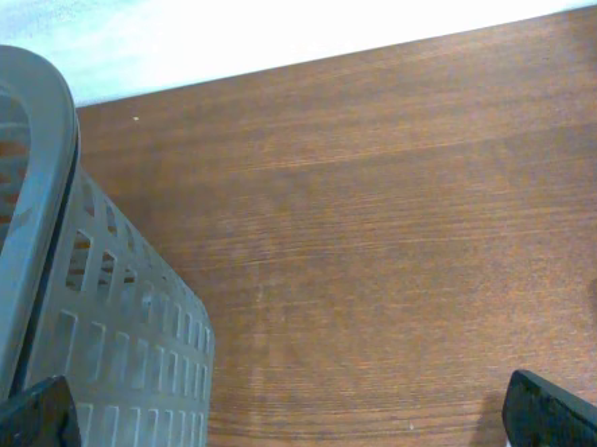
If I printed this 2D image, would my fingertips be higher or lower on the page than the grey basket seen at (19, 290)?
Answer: lower
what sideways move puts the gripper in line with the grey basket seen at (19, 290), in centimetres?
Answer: left 8.8
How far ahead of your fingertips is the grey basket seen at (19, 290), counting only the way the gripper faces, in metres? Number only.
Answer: 0.049
